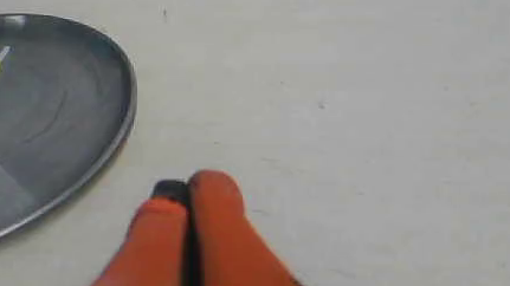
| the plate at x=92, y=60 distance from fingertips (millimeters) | 341 |
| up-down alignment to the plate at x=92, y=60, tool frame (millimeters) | 80 down |
